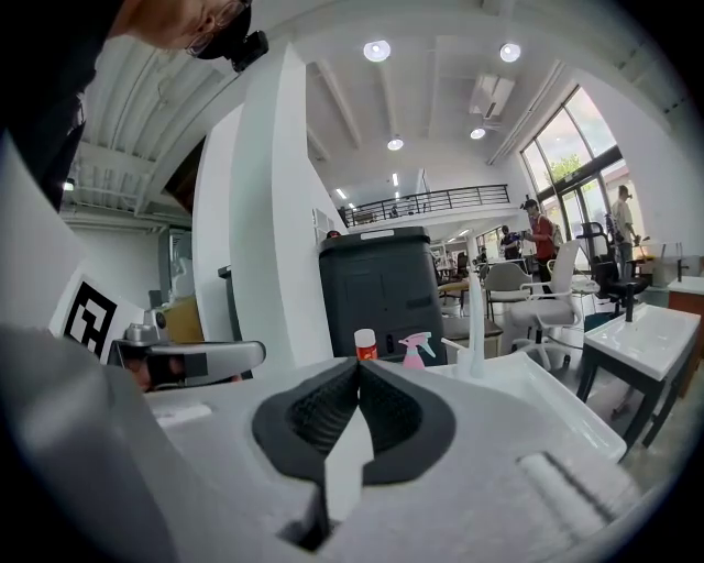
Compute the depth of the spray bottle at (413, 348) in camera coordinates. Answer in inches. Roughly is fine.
about 17 in
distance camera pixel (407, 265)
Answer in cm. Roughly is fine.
about 68 cm
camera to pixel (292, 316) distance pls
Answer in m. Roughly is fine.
about 0.45 m
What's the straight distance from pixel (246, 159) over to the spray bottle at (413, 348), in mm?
about 814 mm
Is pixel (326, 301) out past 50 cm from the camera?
yes
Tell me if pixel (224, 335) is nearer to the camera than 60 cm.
no
